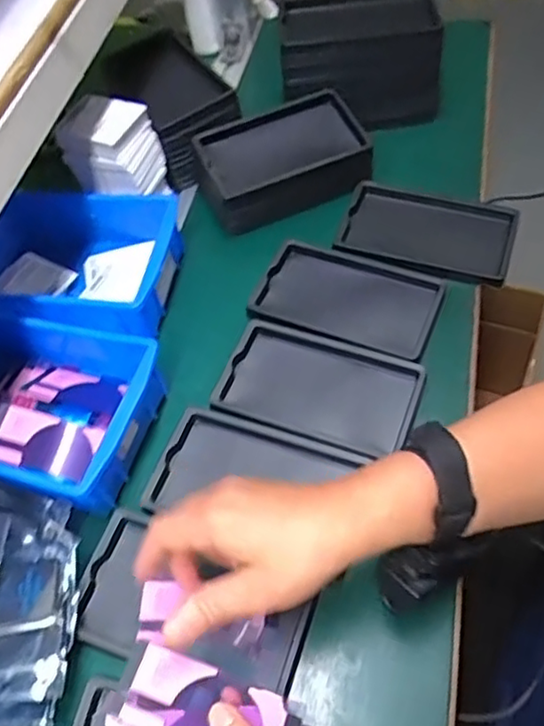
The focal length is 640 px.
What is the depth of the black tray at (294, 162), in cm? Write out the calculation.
Edge pixels: (200, 191), (365, 132)
True size ≈ 18.0 cm
Size in the image = sqrt((365 - 200)^2 + (191 - 132)^2) = 175 px
Depth = focal length * true size / size in the image = 640 * 18.0 / 175 = 65.8 cm
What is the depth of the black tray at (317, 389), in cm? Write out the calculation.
Edge pixels: (230, 358), (414, 418)
True size ≈ 16.3 cm
Size in the image = sqrt((414 - 230)^2 + (418 - 358)^2) = 194 px
Depth = focal length * true size / size in the image = 640 * 16.3 / 194 = 53.8 cm
